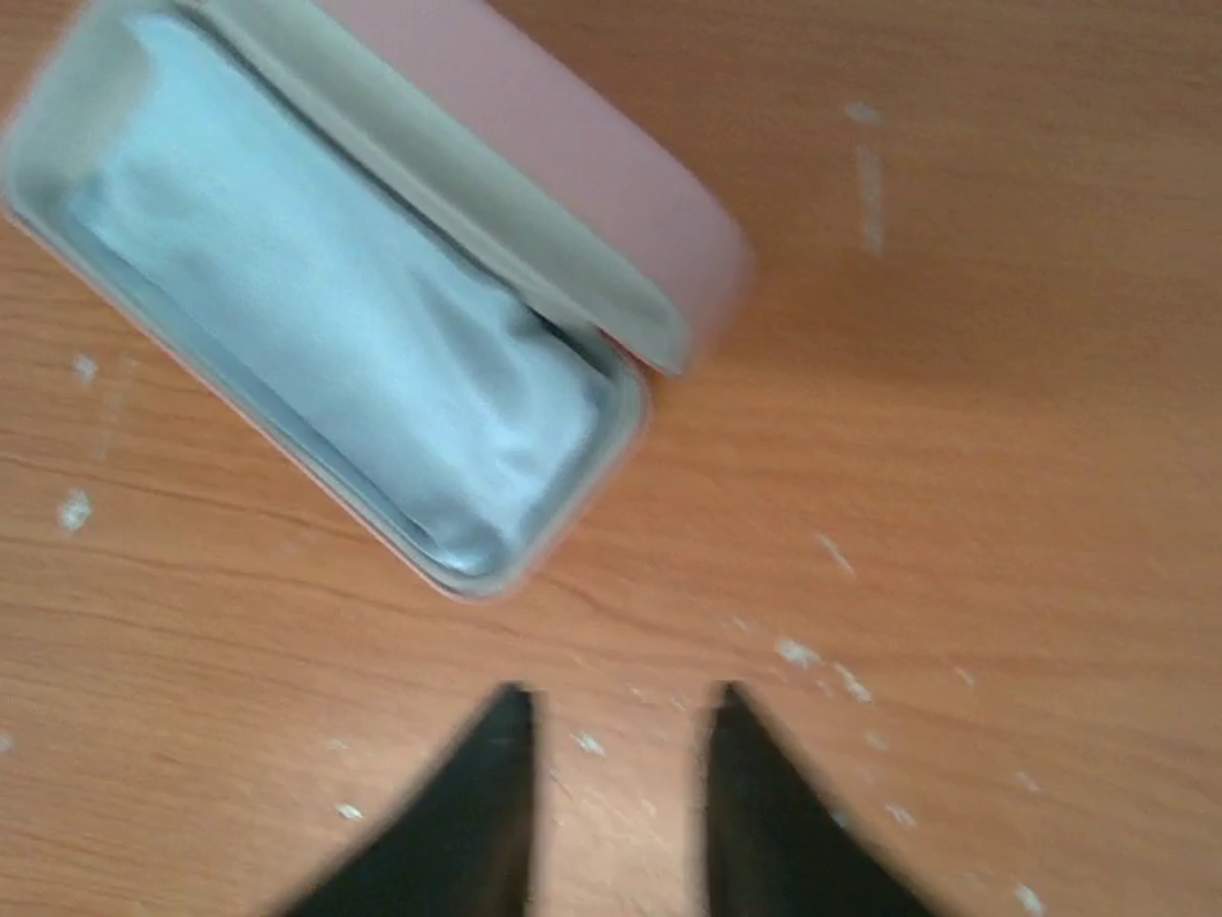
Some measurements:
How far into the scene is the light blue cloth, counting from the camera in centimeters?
17 centimeters.
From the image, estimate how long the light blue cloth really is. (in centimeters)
Estimated 14 centimeters.
